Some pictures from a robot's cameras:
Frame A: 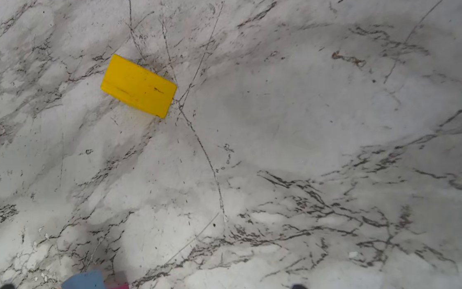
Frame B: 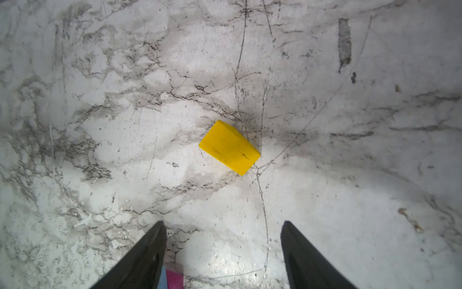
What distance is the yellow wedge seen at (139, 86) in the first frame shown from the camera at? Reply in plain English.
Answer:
Depth: 213 mm.
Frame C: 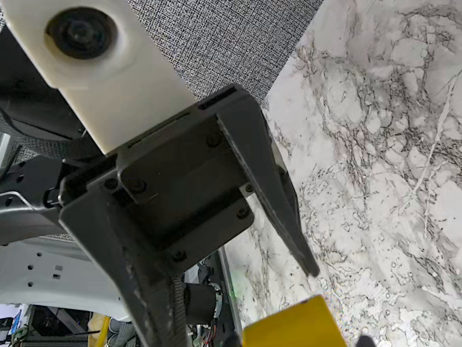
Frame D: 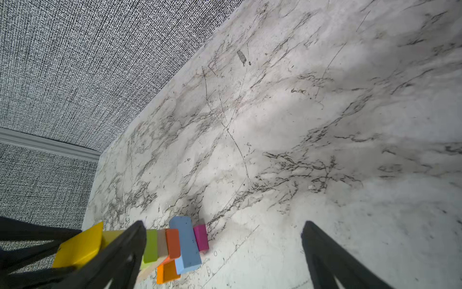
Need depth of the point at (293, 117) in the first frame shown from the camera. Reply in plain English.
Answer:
It's roughly 202 mm from the lens.
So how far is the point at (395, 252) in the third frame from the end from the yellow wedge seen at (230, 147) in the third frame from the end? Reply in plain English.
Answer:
About 146 mm.
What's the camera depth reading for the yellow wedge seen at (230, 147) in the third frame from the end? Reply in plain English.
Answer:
That's 149 mm.
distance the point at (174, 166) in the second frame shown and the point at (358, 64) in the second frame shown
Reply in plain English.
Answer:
~207 mm
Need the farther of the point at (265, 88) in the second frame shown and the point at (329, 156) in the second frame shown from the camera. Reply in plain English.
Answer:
The point at (265, 88) in the second frame shown is farther.
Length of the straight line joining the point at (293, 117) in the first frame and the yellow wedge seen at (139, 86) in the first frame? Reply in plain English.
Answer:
116 mm or so.
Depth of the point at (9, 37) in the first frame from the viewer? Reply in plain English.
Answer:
About 311 mm from the camera.
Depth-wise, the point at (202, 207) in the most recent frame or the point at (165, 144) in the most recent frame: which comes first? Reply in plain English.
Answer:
The point at (202, 207) in the most recent frame is closer to the camera.
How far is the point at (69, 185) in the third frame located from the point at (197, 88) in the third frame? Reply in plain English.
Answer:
I'd say 598 mm.
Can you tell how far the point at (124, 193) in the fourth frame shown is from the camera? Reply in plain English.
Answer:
It's roughly 459 mm from the lens.
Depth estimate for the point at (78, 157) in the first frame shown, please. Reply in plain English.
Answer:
Roughly 242 mm from the viewpoint.
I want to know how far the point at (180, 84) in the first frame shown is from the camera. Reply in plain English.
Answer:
I'd say 229 mm.
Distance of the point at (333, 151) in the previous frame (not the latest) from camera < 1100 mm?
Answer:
yes
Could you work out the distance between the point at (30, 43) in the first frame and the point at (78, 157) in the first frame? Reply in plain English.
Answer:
It's about 175 mm.
